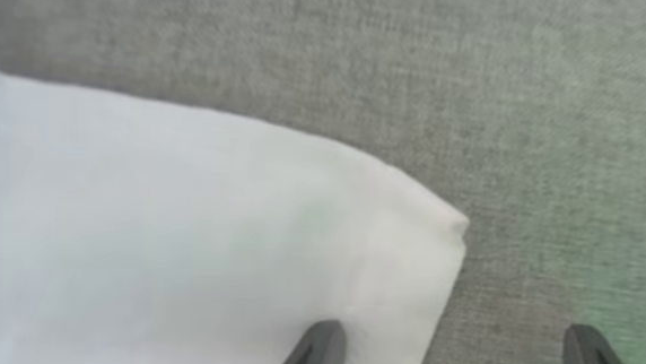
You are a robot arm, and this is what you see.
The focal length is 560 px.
**Compute the depth of pixel (x=221, y=126) in camera coordinates. A rough figure will do. Reply in plain English.**
The estimated depth of pixel (x=221, y=126) from the camera is 5 inches.

**What depth would a depth sensor at the camera report for pixel (x=174, y=153)? A rough figure will do. Reply in plain English.**
The camera sees pixel (x=174, y=153) at a depth of 4 inches.

**Looking at this photo, what's the depth of pixel (x=316, y=7)? A rough figure will do. Reply in plain English.**
Along the camera's viewing axis, pixel (x=316, y=7) is 5 inches out.

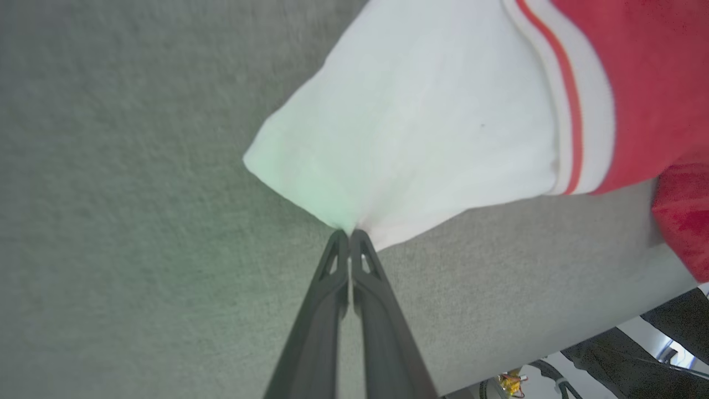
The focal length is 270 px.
**Compute the depth of pixel (x=84, y=256) in camera coordinates. A rough figure will do. Reply in plain English.**
The estimated depth of pixel (x=84, y=256) from the camera is 4 inches.

**What depth would a depth sensor at the camera report for pixel (x=117, y=68)? A rough figure will do. Reply in plain English.**
The camera sees pixel (x=117, y=68) at a depth of 3 inches.

**Looking at this photo, what's the depth of pixel (x=270, y=300)? A rough figure will do. Reply in plain English.**
Along the camera's viewing axis, pixel (x=270, y=300) is 5 inches out.

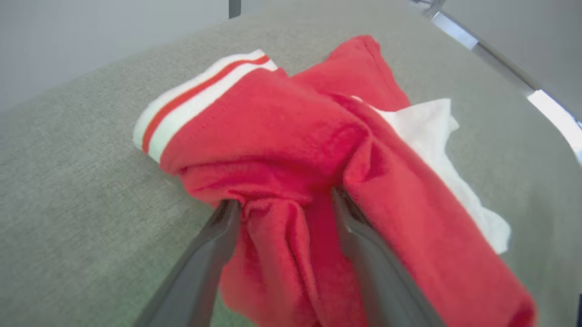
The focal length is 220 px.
**Compute the depth of pixel (x=168, y=59) in camera coordinates. A rough figure will do. Reply in plain English.**
The estimated depth of pixel (x=168, y=59) from the camera is 8 inches.

**What depth would a depth sensor at the camera report for pixel (x=130, y=316)? A rough figure will do. Reply in plain English.**
The camera sees pixel (x=130, y=316) at a depth of 4 inches.

**Looking at this photo, what's the depth of pixel (x=322, y=27)? A rough figure will do. Reply in plain English.**
Along the camera's viewing axis, pixel (x=322, y=27) is 12 inches out.

